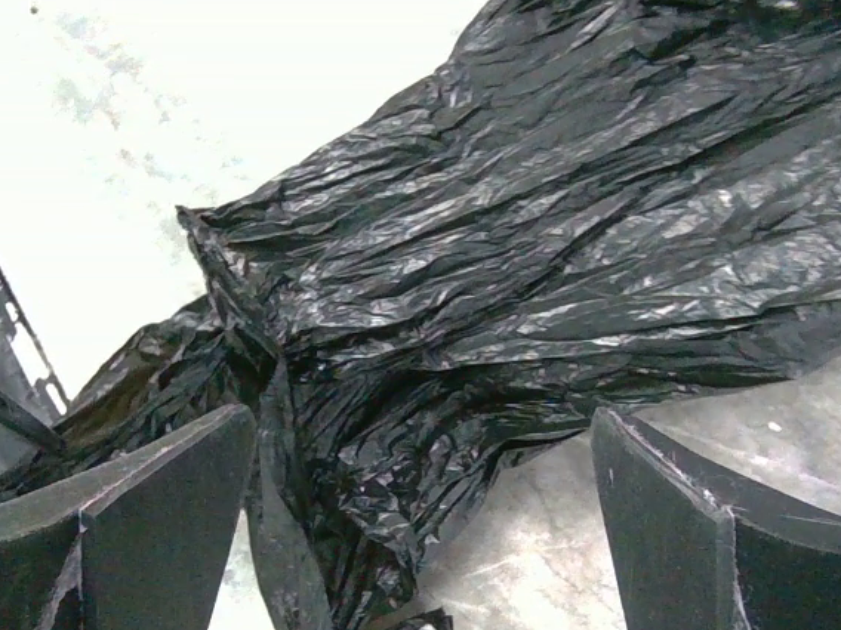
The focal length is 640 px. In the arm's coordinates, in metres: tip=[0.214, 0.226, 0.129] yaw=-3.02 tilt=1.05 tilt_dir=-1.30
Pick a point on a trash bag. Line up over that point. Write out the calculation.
Trash bag: pixel (695, 178)
Where the gripper would land: (480, 430)
Gap right in the image ≈ 0.067 m
Gap up in the image ≈ 0.067 m
Image right, in the arm's axes = (cos(yaw), sin(yaw)) = (cos(-3.02), sin(-3.02)) = (-0.993, -0.121)
Image up, in the arm's axes = (-sin(yaw), cos(yaw)) = (0.121, -0.993)
Move = gap right · image right + gap up · image up = 0.067 · (-0.993, -0.121) + 0.067 · (0.121, -0.993) = (-0.058, -0.075) m
Goal = tip + move = (0.214, 0.226) + (-0.058, -0.075) = (0.156, 0.151) m
Distance to move = √((-0.058)² + (-0.075)²) = 0.095 m
Already lined up (within 0.02 m)? 0.095 ≥ 0.02, so no
